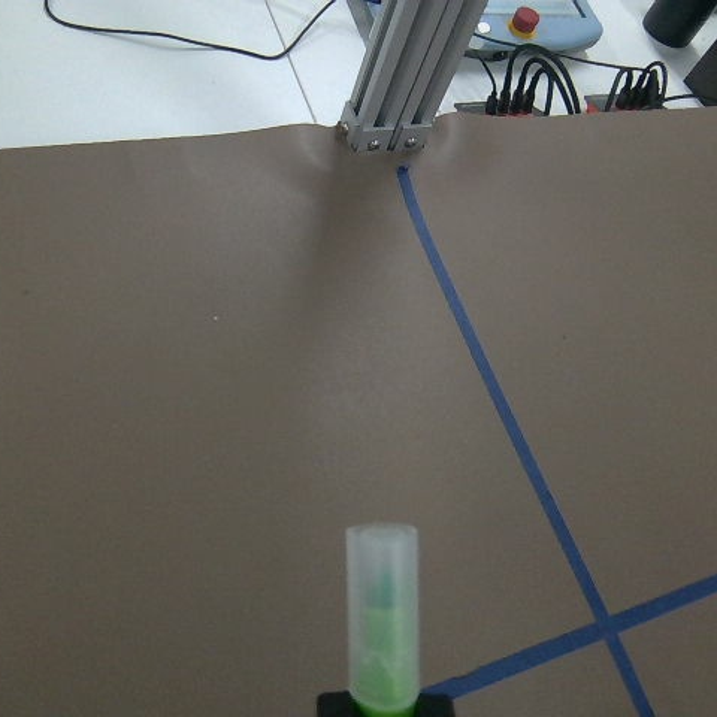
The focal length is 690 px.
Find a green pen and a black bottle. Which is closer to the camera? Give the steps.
Green pen: at (381, 548), depth ~ 15.8 cm
Black bottle: at (669, 23), depth ~ 90.7 cm
Comparison: 15.8 < 90.7
Answer: green pen
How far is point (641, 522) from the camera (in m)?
0.45
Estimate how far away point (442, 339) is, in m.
0.48
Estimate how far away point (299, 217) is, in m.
0.50
